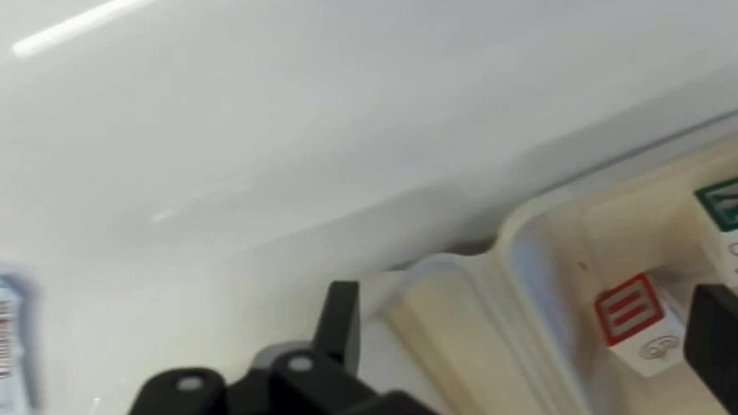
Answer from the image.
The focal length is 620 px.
Determine whether the foam tray @ (x=615, y=233) is positioned at a distance of less than 450 mm from the camera.
A: Yes
B: No
A
How far from the camera would you say the spot at pixel (x=734, y=329) is?
A: 132 mm
B: 266 mm
A
What is the distance between the camera and the spot at pixel (x=158, y=251)?
A: 493 mm
B: 154 mm
C: 276 mm
D: 881 mm
C
Relative to the camera, is the spot at pixel (x=730, y=374) nearer than the spot at pixel (x=457, y=73)?
A: No
B: Yes
B
Is it the spot at pixel (x=281, y=20) or the spot at pixel (x=46, y=276) that's farther from the camera?
A: the spot at pixel (x=46, y=276)
B: the spot at pixel (x=281, y=20)
A
